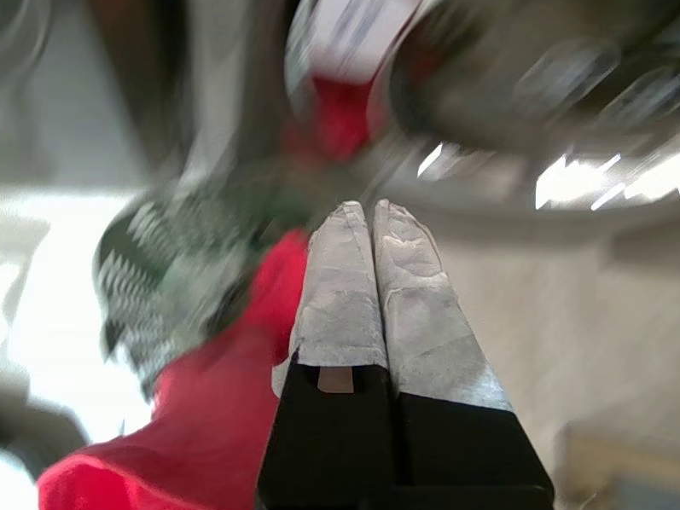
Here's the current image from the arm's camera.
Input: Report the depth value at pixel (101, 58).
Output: 18 in.
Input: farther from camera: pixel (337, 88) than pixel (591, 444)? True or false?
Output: False.
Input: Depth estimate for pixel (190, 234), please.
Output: 29 in.
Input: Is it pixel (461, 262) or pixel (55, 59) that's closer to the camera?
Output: Pixel (55, 59).
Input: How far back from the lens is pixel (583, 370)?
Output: 40 in.
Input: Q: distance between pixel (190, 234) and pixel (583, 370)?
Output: 30 in.
